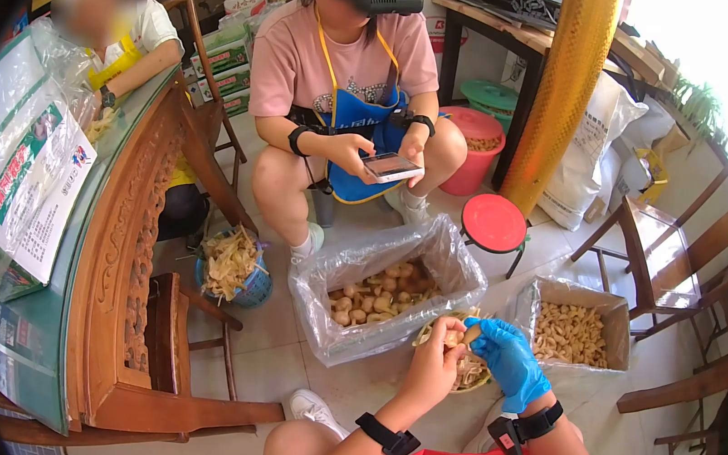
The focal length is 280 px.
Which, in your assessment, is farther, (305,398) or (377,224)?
(377,224)

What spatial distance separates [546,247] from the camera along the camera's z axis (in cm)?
99.4

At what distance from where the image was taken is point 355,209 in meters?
1.080

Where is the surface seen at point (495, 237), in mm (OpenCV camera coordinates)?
(396, 26, 771)

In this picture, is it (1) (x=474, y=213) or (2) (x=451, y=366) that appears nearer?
(2) (x=451, y=366)

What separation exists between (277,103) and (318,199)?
0.494 m

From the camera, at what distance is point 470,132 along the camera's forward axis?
963 mm

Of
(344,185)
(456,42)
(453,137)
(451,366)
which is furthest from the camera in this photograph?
(456,42)

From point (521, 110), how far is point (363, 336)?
0.878m

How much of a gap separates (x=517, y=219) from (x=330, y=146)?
0.643 metres

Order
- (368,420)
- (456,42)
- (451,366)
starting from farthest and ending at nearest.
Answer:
(456,42)
(451,366)
(368,420)

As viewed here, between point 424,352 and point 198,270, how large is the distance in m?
0.777

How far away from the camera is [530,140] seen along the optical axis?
73.2cm

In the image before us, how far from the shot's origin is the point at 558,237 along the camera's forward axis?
3.246 feet

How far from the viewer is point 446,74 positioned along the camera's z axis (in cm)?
124.3

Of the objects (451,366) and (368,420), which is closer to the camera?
(368,420)

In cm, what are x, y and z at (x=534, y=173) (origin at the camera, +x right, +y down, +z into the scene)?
(55.5, -18.3, 77.8)

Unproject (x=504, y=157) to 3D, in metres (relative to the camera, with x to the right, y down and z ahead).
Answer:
(0.588, -0.302, 1.040)

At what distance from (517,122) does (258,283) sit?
1.056 metres

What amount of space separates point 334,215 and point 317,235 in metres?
0.152

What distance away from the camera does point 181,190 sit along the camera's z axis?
70.7cm

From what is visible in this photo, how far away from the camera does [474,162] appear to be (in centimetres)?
93.3

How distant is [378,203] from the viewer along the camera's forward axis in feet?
3.525
